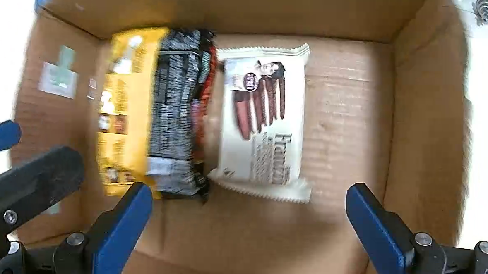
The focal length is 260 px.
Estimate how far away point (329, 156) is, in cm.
23.5
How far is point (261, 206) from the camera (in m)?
0.246
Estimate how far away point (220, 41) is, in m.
0.263
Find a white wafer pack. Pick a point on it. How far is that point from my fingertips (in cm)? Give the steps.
Where the fingertips would meet: at (249, 184), depth ≈ 12.9 cm
White wafer pack: at (265, 80), depth ≈ 22.8 cm
Ahead = object depth - fingertip depth = 22.8 - 12.9 = 9.9 cm
Right of the fingertips ≈ 1.5 cm
Down from the fingertips ≈ -6.7 cm
Distance = √(ahead² + right² + down²) = √(9.9² + 1.5² + (-6.7)²) = 12.0 cm
